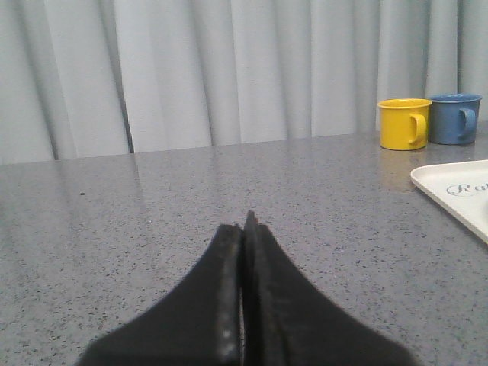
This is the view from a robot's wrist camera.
If the left and right halves of the photo were swapped, would the blue mug located at (453,120) end up in the right half?
no
Is the horizontal gap from the yellow mug located at (404,117) to the left edge bigger than half the image width?
yes
Tapping the blue mug located at (453,120) on its right edge sends it which way, away from the centre or toward the centre of the image?
toward the centre
